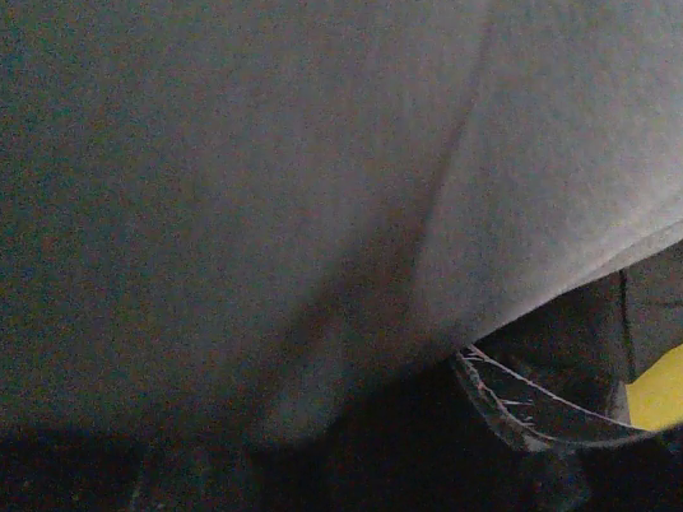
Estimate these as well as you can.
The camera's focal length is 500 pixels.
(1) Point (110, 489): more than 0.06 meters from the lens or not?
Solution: no
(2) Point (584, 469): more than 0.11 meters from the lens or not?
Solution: no
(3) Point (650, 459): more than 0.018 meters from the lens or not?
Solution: yes
